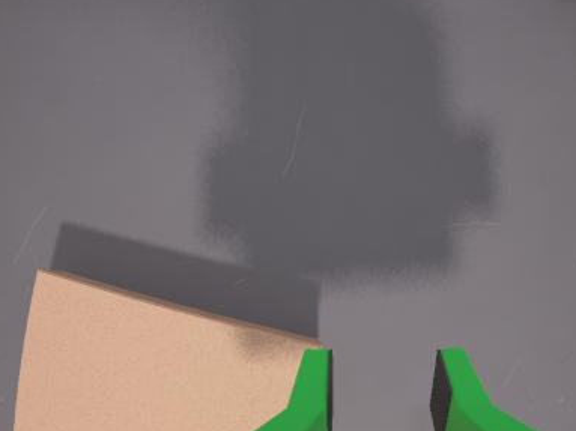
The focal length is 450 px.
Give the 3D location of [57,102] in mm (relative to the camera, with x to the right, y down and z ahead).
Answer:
(-103, -52, 181)

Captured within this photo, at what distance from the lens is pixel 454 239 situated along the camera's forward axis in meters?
0.168

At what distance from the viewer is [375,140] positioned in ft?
0.576

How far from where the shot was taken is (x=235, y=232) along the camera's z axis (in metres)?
0.170

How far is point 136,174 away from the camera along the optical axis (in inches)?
6.87

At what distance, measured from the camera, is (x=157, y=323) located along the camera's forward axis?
142 mm

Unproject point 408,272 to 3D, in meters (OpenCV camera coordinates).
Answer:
(0.046, 0.021, 0.166)

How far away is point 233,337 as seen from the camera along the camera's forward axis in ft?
0.463

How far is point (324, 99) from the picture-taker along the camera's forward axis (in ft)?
0.587

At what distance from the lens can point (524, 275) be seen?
165 mm

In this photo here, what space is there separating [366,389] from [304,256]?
0.056 m

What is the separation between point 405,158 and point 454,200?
26mm

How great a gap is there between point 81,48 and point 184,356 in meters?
0.145
